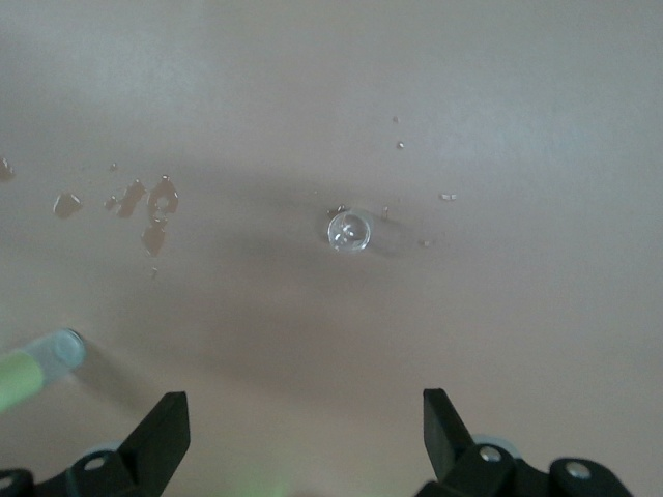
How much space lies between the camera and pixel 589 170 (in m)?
0.464

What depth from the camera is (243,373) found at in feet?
2.051

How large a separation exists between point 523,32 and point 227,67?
364 millimetres

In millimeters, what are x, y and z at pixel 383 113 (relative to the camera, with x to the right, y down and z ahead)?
(63, -171, 500)

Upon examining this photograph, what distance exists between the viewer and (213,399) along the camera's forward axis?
2.125 feet

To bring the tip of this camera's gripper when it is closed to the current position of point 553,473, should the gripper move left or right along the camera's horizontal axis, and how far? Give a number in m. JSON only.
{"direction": "right", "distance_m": 0.065}

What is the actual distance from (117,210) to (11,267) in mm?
244

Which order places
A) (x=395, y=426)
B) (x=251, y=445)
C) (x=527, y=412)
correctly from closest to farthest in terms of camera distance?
(x=527, y=412) → (x=395, y=426) → (x=251, y=445)

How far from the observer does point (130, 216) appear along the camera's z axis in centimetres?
60.8

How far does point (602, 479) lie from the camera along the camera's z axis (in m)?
0.092

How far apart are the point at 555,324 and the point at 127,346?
0.647 metres

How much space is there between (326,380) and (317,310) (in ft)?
0.365

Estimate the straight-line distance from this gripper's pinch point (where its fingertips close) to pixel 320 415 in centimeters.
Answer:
48.9

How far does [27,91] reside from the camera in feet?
1.954

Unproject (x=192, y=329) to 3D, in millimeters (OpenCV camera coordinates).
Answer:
(-222, 125, 628)

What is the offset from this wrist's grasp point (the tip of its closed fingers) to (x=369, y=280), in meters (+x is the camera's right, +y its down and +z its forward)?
(0.060, -0.019, 0.386)

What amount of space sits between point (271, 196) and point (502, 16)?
35.2 centimetres

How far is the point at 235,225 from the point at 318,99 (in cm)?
20.8

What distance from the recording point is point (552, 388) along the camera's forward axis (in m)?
0.527

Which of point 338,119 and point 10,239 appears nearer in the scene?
point 338,119

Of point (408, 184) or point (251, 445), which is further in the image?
point (251, 445)

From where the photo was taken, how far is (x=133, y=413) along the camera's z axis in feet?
2.262

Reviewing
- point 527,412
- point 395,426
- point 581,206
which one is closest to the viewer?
point 581,206

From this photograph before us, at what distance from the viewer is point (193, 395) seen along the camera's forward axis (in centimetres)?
65.5

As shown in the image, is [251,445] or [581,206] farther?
[251,445]

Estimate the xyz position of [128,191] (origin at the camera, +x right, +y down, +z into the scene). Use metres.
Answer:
(-0.307, -0.089, 0.598)

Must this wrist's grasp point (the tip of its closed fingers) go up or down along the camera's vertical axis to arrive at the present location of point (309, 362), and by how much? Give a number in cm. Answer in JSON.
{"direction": "down", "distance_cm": 10.8}
